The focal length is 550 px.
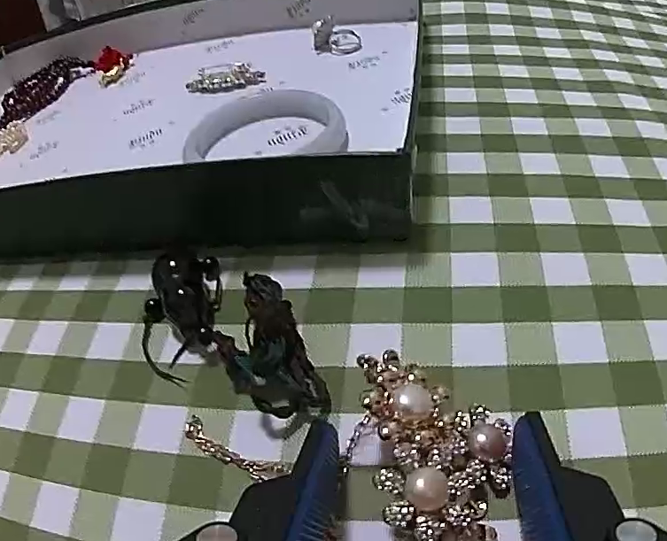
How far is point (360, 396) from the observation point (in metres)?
0.139

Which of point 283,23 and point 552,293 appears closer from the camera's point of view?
point 552,293

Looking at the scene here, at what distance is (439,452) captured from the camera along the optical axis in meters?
0.119

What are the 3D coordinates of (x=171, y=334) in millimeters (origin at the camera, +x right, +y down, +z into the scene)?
(-51, 19, 165)

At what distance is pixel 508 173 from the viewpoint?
0.196 meters

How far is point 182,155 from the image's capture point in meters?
0.221

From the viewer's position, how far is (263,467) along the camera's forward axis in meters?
0.129

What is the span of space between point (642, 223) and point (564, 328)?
60 millimetres

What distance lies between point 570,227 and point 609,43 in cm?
18.4

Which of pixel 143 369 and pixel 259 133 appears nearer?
pixel 143 369

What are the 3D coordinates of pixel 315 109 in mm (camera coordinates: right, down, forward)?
(-9, -71, 235)

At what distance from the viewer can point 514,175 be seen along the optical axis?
0.638 ft

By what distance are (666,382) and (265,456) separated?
4.28 inches

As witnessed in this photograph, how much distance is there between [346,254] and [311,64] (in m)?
0.152

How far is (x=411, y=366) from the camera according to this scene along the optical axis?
0.465ft

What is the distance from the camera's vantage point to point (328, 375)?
0.145 metres

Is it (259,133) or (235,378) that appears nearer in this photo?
(235,378)
